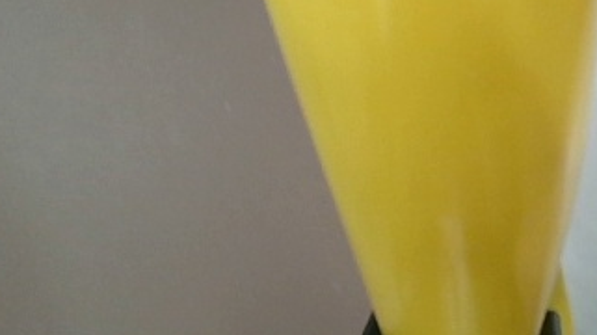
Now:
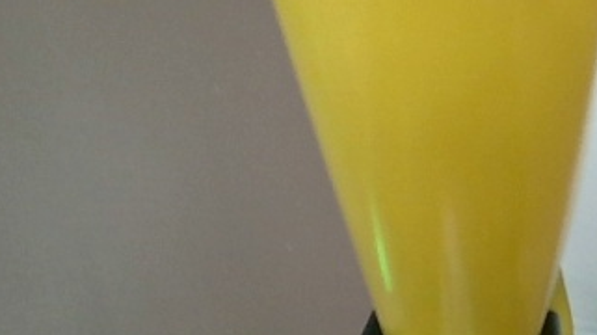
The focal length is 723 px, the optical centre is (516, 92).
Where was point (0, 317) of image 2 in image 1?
out of view
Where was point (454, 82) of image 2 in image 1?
moved
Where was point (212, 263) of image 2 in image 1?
[246, 305]
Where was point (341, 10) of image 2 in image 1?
moved
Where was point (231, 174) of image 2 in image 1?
[256, 200]
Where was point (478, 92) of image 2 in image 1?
moved
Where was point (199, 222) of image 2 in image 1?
[225, 259]
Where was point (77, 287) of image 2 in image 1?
out of view
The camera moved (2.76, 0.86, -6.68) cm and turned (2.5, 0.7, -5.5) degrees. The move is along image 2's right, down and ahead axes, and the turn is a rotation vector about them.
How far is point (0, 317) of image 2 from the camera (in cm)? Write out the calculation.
Same point in image 1: out of view, so can't triangulate
Depth by eye: about 45.7 cm
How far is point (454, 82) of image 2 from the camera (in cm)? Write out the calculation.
Same point in image 1: it moved, so can't triangulate
Depth by eye: about 7.6 cm
